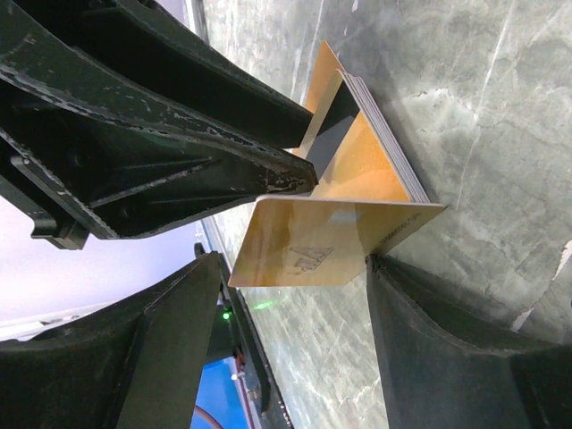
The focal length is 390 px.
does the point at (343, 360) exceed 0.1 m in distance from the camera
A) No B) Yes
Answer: B
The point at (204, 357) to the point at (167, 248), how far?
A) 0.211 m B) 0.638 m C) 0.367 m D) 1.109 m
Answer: B
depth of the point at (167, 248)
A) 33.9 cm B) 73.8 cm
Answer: B
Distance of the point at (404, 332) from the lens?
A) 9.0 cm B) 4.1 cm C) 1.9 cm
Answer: A
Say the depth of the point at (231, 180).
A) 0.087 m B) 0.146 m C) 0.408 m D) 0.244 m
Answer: B
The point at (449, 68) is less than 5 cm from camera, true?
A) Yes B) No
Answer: B
